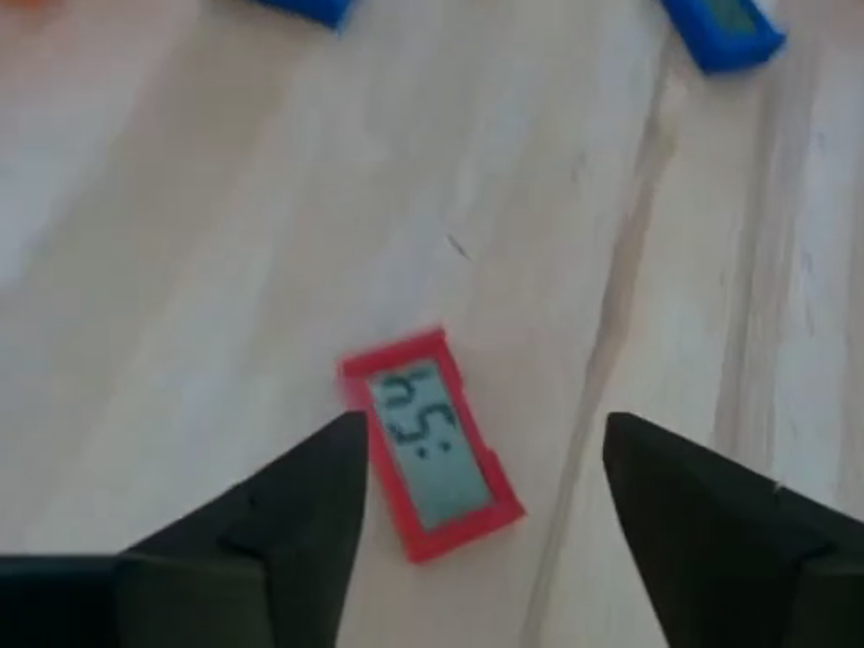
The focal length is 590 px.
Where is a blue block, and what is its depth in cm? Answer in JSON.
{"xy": [733, 38], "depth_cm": 24.7}
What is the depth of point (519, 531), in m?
0.18
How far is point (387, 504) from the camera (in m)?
0.17
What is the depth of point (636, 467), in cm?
9.3
